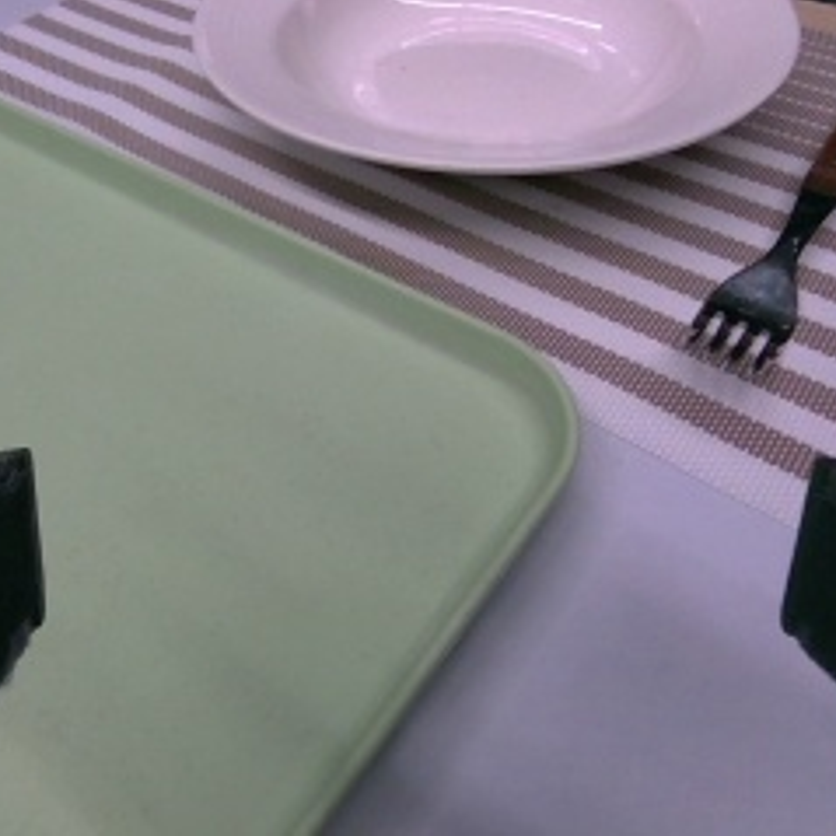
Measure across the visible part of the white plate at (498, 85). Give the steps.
True size ≈ 17.5 cm
Edge pixels: (218, 85), (778, 85)
Size in pixels = 778 - 218 = 560 px
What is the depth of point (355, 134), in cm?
23.5
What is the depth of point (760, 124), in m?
0.279
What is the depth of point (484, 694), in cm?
15.5
